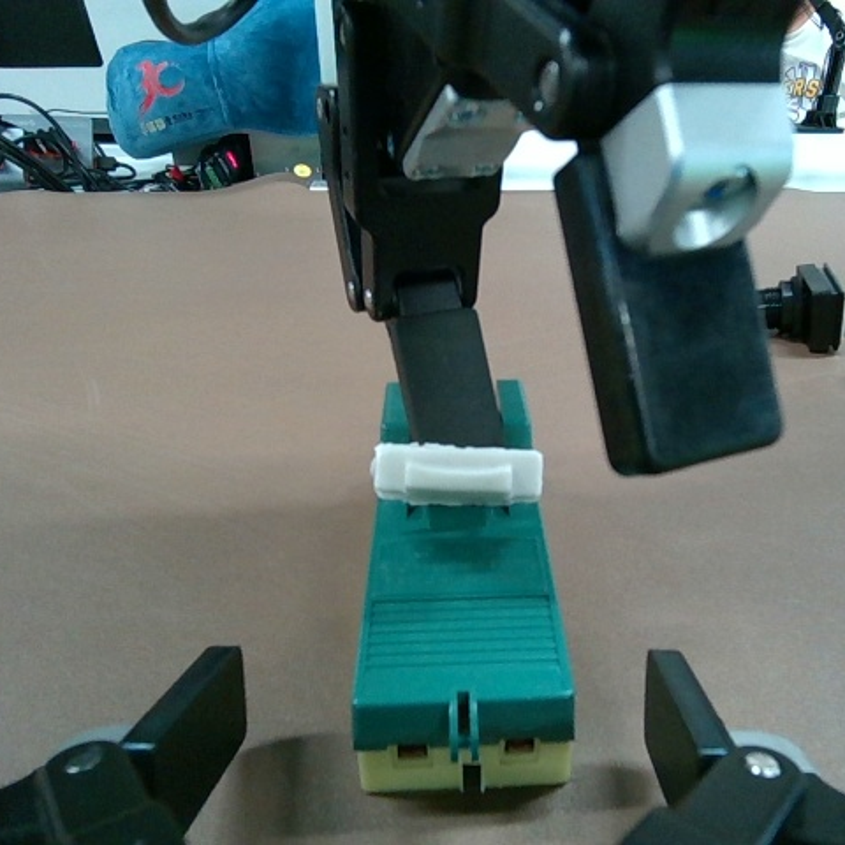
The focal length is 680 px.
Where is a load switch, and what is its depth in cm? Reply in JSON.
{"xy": [455, 632], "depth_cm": 14.2}
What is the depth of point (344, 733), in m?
0.154
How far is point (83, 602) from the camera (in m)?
0.186
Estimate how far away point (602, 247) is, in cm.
10.2
